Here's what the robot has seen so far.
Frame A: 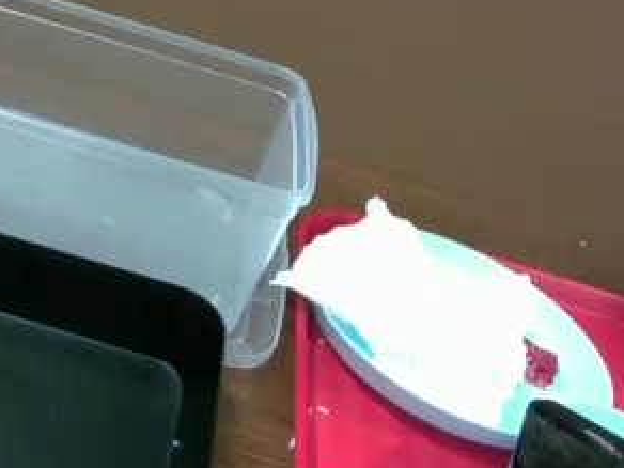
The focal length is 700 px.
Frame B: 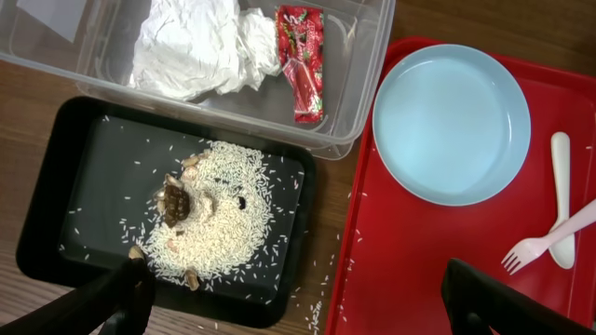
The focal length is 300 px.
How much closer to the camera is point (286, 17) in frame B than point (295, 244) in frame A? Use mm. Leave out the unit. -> 143
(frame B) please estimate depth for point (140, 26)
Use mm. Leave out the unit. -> 346
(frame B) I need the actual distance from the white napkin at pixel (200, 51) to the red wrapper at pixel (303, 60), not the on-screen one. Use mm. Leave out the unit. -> 112
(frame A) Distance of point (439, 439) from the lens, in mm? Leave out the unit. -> 374
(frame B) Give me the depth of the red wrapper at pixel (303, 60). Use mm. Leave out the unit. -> 338
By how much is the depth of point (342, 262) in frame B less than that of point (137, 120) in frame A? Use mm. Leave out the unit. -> 132
